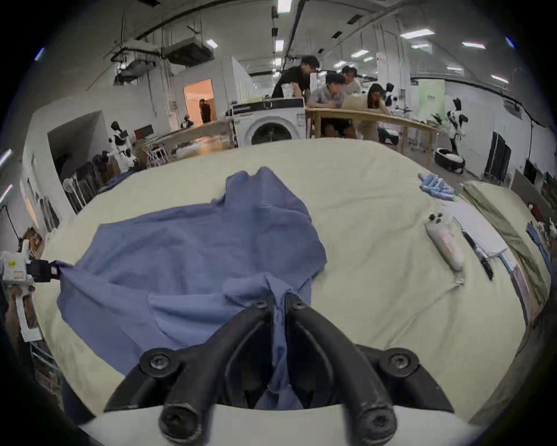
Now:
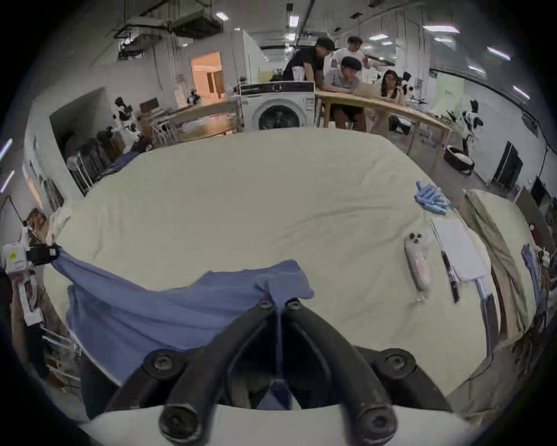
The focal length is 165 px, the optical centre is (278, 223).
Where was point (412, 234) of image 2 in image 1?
[432, 215]
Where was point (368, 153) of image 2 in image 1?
[365, 154]
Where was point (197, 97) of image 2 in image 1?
[191, 123]
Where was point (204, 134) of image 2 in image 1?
[198, 155]
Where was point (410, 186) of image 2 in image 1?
[413, 178]
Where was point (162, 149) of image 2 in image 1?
[157, 167]
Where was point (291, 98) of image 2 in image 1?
[282, 114]
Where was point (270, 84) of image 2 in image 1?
[261, 103]
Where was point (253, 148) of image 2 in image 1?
[249, 158]
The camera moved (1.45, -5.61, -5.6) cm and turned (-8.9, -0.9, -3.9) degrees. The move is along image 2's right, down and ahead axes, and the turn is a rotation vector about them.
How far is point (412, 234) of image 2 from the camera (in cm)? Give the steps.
Match in image 1: (432, 215)
Lens distortion: too large to triangulate
Estimated depth: about 27.8 cm
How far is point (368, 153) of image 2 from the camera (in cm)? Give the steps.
Match in image 1: (365, 154)
Lens distortion: too large to triangulate
Estimated depth: about 60.8 cm
